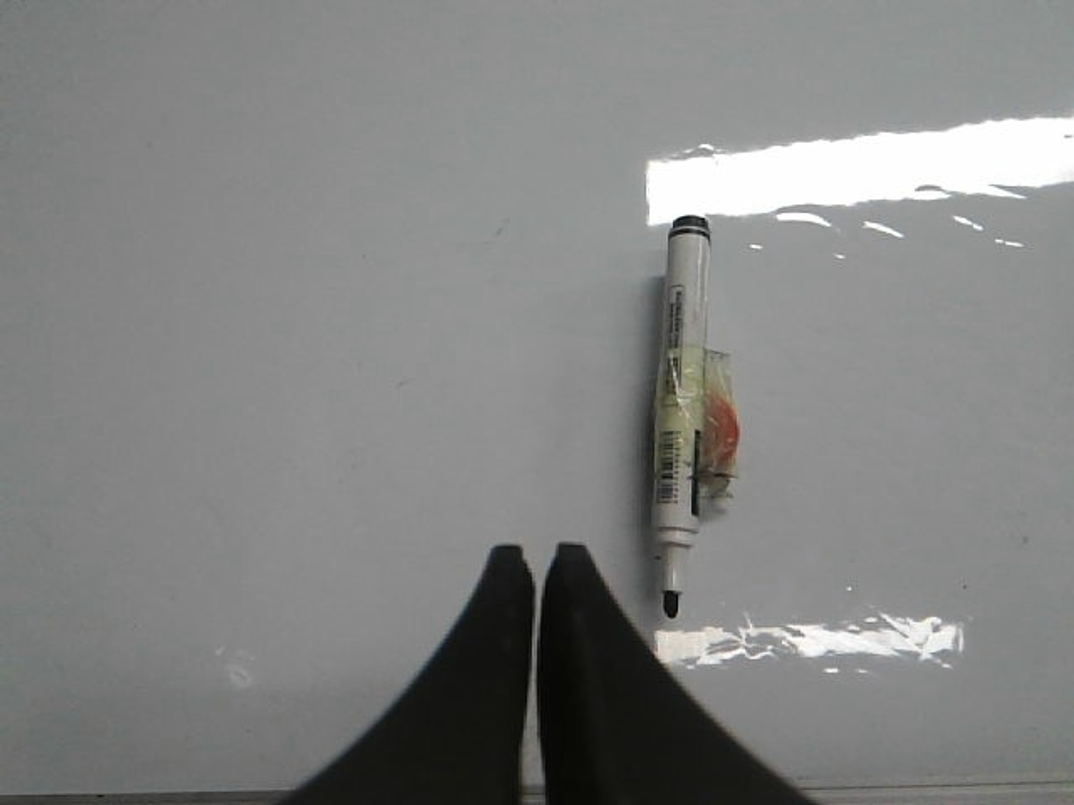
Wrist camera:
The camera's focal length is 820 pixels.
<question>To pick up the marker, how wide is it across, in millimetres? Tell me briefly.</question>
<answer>About 15 mm across.</answer>
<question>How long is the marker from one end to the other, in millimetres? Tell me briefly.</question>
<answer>Roughly 133 mm.</answer>
